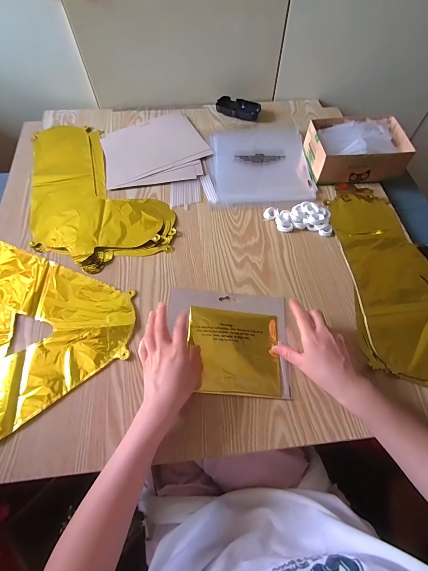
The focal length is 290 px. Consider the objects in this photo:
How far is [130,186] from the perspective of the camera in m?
0.622

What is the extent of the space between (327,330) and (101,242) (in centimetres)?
42.0

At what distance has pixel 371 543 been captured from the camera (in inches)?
12.18

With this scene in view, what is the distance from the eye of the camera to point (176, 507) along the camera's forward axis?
1.551 feet

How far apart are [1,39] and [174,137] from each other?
0.487 metres

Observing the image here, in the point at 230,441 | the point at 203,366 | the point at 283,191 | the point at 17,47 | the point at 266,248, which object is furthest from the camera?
the point at 17,47

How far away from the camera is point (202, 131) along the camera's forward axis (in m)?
0.714

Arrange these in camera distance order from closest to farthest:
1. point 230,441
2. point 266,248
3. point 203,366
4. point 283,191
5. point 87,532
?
1. point 87,532
2. point 230,441
3. point 203,366
4. point 266,248
5. point 283,191

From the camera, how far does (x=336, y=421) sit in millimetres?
403

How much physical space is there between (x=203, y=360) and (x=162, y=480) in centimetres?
25.0

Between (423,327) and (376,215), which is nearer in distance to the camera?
(423,327)

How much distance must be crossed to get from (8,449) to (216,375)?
29.7 cm

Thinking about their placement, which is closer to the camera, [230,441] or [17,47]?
[230,441]

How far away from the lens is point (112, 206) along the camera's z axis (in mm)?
592

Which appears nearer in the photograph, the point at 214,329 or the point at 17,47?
the point at 214,329

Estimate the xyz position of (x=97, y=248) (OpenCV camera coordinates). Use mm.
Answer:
(-216, -69, 535)

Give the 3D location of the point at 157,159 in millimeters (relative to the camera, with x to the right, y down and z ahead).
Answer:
(-128, -286, 657)

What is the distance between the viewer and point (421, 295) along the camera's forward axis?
1.634 feet

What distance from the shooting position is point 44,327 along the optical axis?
0.466m

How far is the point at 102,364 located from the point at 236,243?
1.027 ft

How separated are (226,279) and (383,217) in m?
0.349

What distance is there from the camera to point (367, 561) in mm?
259

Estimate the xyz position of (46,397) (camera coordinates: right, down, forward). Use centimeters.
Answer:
(-24.1, 16.1, 41.6)
